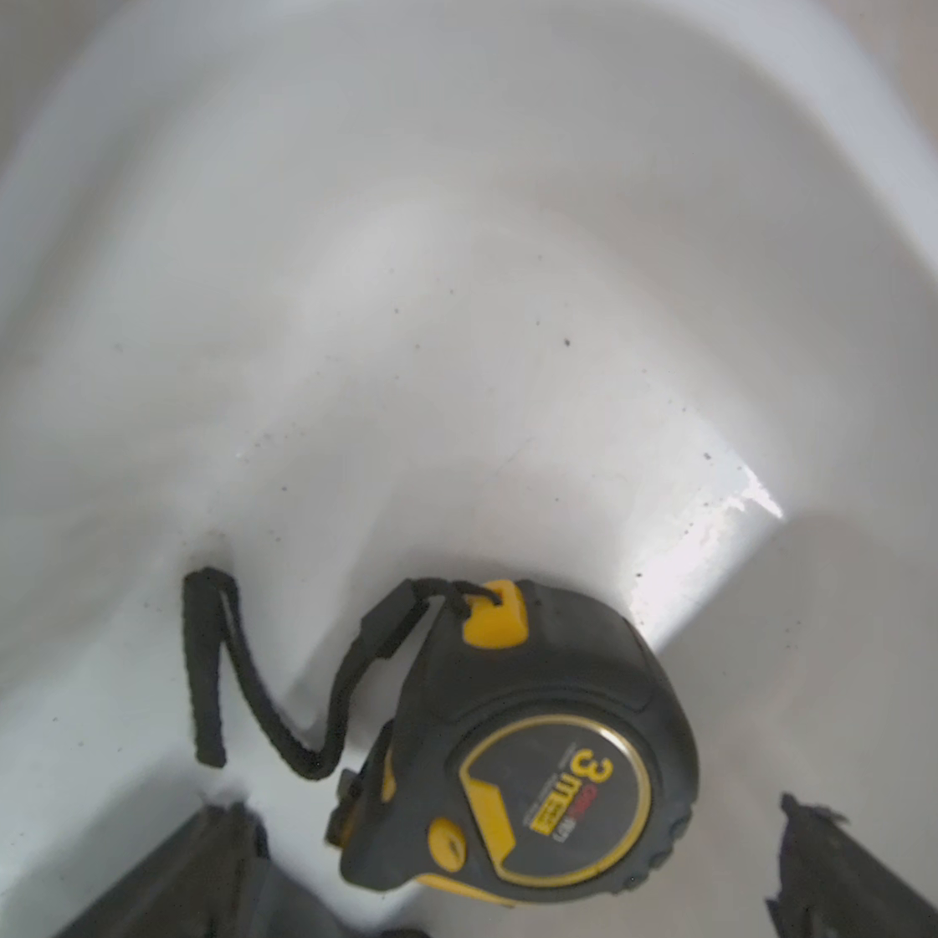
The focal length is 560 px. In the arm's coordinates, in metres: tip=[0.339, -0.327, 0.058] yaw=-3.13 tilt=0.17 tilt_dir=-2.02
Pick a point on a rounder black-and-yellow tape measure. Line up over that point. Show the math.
Rounder black-and-yellow tape measure: pixel (524, 786)
Where the gripper would land: (488, 796)
Gap right in the image ≈ 0.006 m
Gap up in the image ≈ 0.001 m
Image right, in the arm's axes = (cos(yaw), sin(yaw)) = (cos(-3.13), sin(-3.13)) = (-1.000, -0.012)
Image up, in the arm's axes = (-sin(yaw), cos(yaw)) = (0.012, -1.000)
Move = gap right * image right + gap up * image up = 0.006 * (-1.000, -0.012) + 0.001 * (0.012, -1.000) = (-0.006, -0.001) m
New position = tip + move = (0.339, -0.327) + (-0.006, -0.001) = (0.333, -0.328) m
Length of the move = sqrt((-0.006)^2 + (-0.001)^2) = 0.006 m
Lined up to begin with (within 0.02 m)? 0.006 < 0.02, so yes
